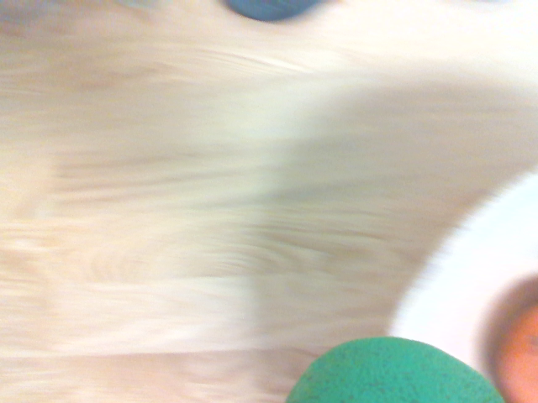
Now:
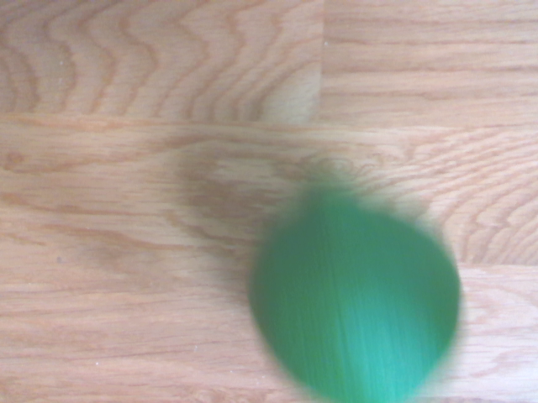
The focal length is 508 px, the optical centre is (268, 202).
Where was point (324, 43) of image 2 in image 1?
[51, 176]
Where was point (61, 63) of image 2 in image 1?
out of view
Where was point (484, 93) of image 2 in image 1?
[126, 193]
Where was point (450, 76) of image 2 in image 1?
[110, 187]
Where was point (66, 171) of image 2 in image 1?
out of view
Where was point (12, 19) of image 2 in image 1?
out of view
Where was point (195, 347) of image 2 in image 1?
out of view
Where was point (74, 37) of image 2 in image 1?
out of view
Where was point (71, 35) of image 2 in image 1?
out of view
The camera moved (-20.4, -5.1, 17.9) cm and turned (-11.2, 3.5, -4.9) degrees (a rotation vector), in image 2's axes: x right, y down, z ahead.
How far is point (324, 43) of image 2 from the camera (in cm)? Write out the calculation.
In image 1: (51, 176)
Lens distortion: small
With the camera's turn undone = (51, 176) rotated by (11.2, -3.5, 4.9) degrees = (13, 51)
Disparity in x = 13 − 324 = -311 px
Pixels from centre = 13 − 268 = -255 px
Depth = (focal length × move right − pixels from centre × move ahead) ÷ disparity = (508 × (-20.4) − (-255) × 17.9) ÷ (-311) = (-10363.2 − (-4564.5)) ÷ (-311) = -5798.7 ÷ (-311) = 18.6 cm
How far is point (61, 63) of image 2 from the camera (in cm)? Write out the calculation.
In image 1: out of view, so can't triangulate
Estimated depth ≈ 19.4 cm
